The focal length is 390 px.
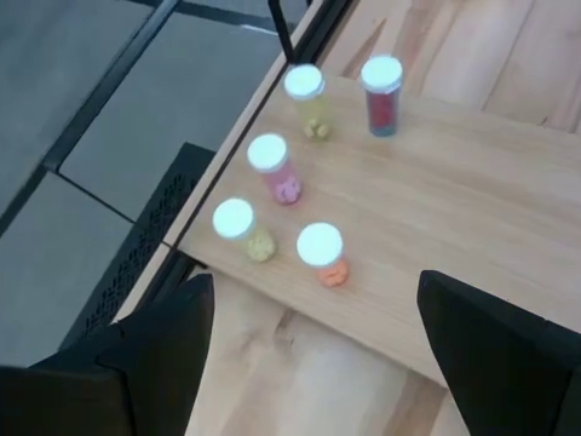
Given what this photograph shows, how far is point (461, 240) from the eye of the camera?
26.8 centimetres

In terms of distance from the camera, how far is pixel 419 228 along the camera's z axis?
27.8 centimetres

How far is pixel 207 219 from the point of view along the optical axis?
317 mm

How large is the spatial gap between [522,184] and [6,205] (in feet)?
6.288

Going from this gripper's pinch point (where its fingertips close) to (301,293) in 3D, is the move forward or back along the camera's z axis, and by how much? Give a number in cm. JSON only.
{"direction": "forward", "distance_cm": 16.8}

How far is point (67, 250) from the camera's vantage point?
1458 mm

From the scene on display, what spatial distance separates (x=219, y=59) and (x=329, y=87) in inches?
58.49

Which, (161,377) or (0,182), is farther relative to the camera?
(0,182)

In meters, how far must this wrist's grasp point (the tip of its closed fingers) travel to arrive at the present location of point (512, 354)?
0.052

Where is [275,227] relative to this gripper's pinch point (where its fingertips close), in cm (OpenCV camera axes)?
(-1.9, -1.3, 19.3)

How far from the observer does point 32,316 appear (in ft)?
4.531

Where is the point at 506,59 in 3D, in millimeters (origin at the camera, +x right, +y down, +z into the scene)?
(200, -146, 368)

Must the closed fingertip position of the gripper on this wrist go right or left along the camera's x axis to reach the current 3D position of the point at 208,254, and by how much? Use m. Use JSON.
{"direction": "left", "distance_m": 0.071}

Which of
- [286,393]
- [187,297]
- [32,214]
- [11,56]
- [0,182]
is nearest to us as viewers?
[187,297]

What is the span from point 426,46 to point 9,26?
2605 mm

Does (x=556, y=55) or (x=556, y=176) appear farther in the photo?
(x=556, y=55)

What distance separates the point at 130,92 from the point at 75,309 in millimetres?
953

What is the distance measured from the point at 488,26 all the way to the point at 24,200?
70.66 inches

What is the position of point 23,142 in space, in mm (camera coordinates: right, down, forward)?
(-1224, -346, 1746)

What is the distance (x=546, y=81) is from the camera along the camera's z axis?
350 mm

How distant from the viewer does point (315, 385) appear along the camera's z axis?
29.3 centimetres

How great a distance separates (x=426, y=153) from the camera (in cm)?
29.9

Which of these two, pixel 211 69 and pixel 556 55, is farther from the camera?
pixel 211 69

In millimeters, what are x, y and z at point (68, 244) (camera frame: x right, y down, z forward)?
(-854, 100, 1470)

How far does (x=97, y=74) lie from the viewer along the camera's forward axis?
180.9cm

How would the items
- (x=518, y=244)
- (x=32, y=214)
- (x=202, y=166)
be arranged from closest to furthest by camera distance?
(x=518, y=244), (x=202, y=166), (x=32, y=214)

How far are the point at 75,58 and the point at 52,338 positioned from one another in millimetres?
1348
